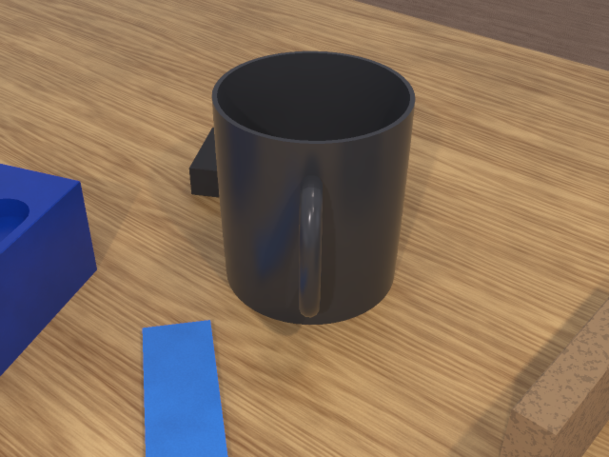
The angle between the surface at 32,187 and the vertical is 90°.
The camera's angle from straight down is 54°.
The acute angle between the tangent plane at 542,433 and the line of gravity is 1°.
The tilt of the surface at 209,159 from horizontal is 0°.
